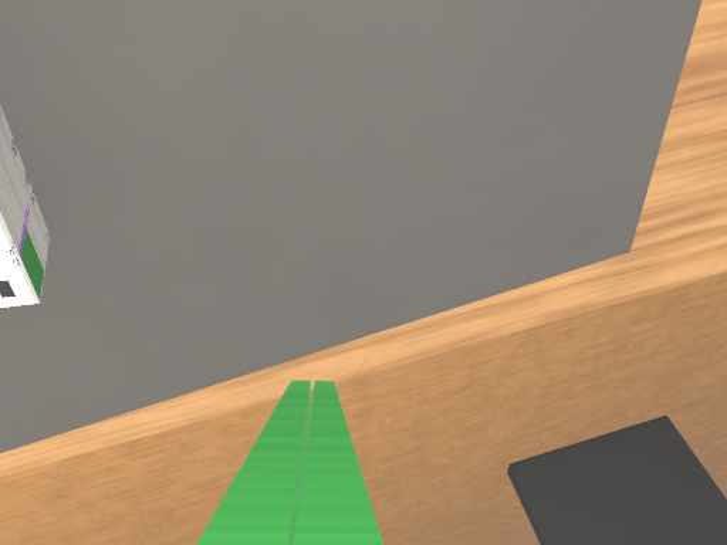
### Is point (x=323, y=197) nearer the camera than point (x=619, y=182) is? Yes or no?
yes

### Is point (x=71, y=388) nearer the camera than point (x=19, y=278) is? Yes or no?
no

### Is point (x=244, y=153) nearer the camera than point (x=457, y=476) is? Yes or no?
yes

### Point (x=30, y=325) — depth (meters)?
0.173

### Can you measure point (x=457, y=476) to point (x=244, y=153) (meters)?
2.116

### Please compute the straight-line distance between point (x=323, y=197) and point (x=71, y=388). (in meters)
0.111

